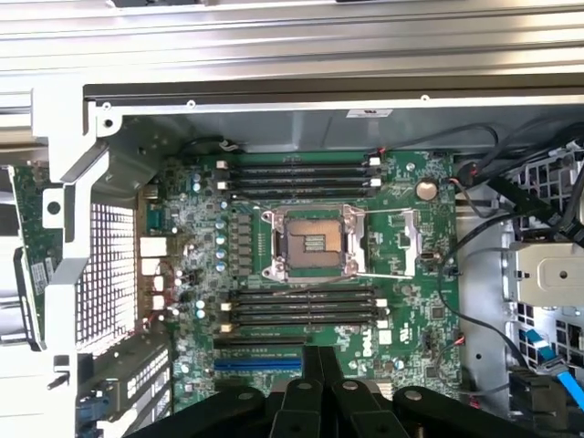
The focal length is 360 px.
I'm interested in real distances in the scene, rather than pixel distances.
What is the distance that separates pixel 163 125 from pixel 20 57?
25.5cm

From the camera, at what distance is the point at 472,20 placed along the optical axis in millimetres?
374

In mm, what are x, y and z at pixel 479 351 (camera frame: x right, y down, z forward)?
(193, 132, 366)

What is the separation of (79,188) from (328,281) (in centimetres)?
22.9

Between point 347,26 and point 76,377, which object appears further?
point 347,26

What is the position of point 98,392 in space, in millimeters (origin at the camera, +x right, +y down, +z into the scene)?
(-131, 115, 241)

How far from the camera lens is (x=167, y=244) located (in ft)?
1.096

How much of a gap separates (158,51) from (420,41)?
0.279 m

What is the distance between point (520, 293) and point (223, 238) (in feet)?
0.845

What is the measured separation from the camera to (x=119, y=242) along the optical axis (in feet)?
0.973

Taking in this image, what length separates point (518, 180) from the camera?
35.4cm

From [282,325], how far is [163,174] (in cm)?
19.2

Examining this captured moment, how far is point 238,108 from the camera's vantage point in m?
0.210

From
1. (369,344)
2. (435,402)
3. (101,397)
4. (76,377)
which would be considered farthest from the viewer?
(369,344)

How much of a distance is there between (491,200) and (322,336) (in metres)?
0.224

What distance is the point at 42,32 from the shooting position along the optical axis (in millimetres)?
387

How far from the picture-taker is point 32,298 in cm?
29.3

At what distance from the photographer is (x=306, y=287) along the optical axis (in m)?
0.355

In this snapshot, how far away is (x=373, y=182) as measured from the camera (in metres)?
0.344

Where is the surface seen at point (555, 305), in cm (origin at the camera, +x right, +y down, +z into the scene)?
(20.3, 6.3, 27.3)

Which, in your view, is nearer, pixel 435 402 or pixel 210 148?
pixel 435 402

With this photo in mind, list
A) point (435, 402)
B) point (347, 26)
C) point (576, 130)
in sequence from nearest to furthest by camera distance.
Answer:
point (435, 402) < point (576, 130) < point (347, 26)

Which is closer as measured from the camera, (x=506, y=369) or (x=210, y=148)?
(x=210, y=148)
